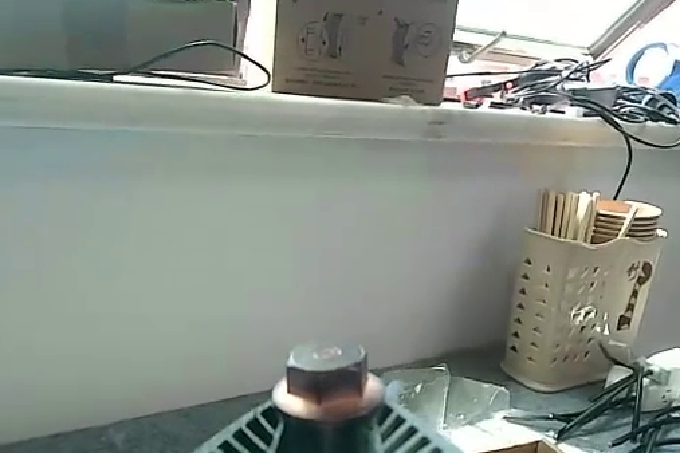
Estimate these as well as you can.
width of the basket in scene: 144mm.
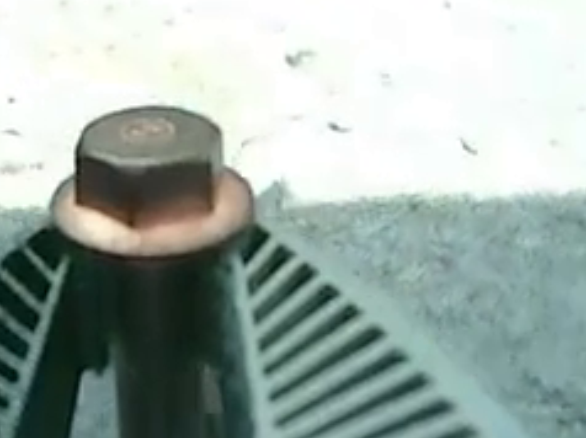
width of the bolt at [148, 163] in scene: 15mm.
